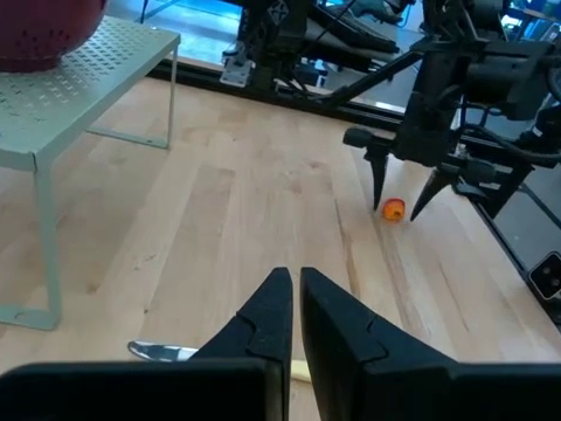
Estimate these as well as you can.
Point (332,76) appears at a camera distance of 95 centimeters.
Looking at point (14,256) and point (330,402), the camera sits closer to point (330,402).
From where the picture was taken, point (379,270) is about 42 centimeters away.
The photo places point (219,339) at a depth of 7 centimeters.
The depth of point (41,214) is 22 centimeters.
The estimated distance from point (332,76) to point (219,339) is 96 centimeters.
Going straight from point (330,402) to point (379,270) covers 36 centimeters.
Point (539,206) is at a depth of 270 centimeters.
